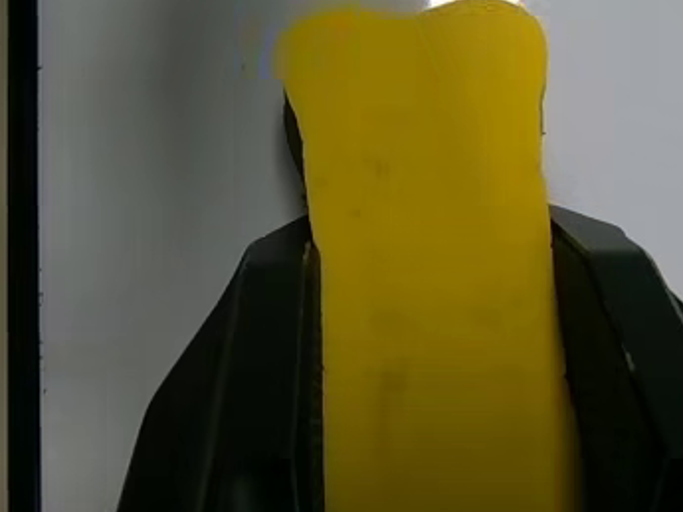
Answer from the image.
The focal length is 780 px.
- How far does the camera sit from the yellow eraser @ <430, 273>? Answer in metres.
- approx. 0.084 m
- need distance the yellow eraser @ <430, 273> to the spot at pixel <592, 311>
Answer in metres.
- approx. 0.017 m
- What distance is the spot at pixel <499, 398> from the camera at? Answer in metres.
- approx. 0.081 m
